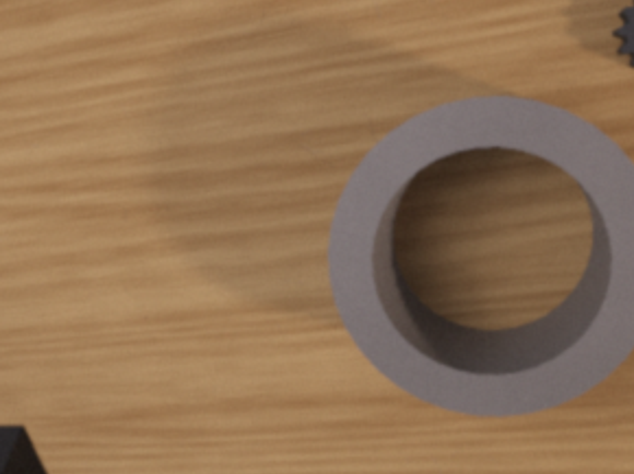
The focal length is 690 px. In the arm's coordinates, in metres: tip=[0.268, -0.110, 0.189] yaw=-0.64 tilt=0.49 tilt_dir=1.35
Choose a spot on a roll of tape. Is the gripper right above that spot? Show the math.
Roll of tape: pixel (508, 354)
Spot straight below the gripper: (435, 255)
Offset right in the picture ≈ 0.030 m
Offset up in the picture ≈ -0.028 m
Picture right, in the arm's axes = (cos(yaw), sin(yaw)) = (cos(-0.64), sin(-0.64)) = (0.802, -0.597)
Picture up, in the arm's axes = (-sin(yaw), cos(yaw)) = (0.597, 0.802)
Move = offset right × picture right + offset up × picture up = 0.030 × (0.802, -0.597) + (-0.028) × (0.597, 0.802) = (0.007, -0.040) m
Goal = tip + move = (0.268, -0.110) + (0.007, -0.040) = (0.275, -0.150) m
Distance to move = √(0.007² + (-0.040)²) = 0.041 m
Lined up (within 0.02 m)? 0.041 ≥ 0.02, so no
